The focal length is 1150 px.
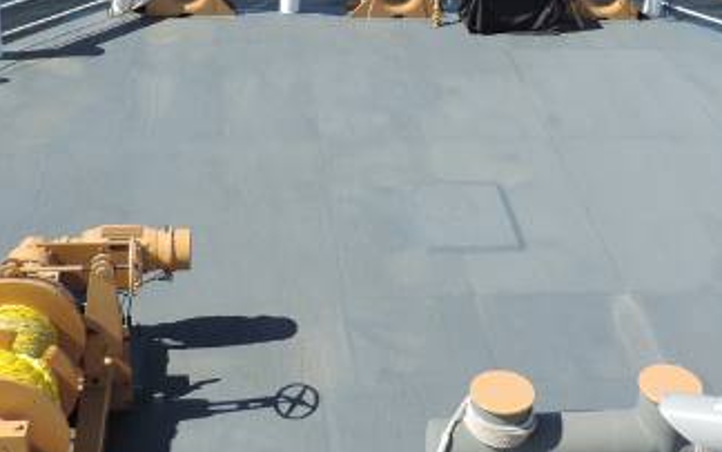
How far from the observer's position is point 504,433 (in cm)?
699

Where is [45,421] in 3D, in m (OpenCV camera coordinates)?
(-1.90, 1.17, 7.17)

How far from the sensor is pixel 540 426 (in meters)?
7.27

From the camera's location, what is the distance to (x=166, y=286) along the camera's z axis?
10.1m

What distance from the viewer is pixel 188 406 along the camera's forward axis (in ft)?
28.8

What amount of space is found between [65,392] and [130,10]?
8724 mm

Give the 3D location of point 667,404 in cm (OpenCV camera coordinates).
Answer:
(167, 97, 624)

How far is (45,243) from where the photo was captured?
848 cm

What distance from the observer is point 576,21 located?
15.3 meters

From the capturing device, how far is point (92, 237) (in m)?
8.71

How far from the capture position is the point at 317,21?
604 inches

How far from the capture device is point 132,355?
927cm

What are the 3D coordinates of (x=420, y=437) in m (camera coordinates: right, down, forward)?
(0.44, 1.53, 8.48)
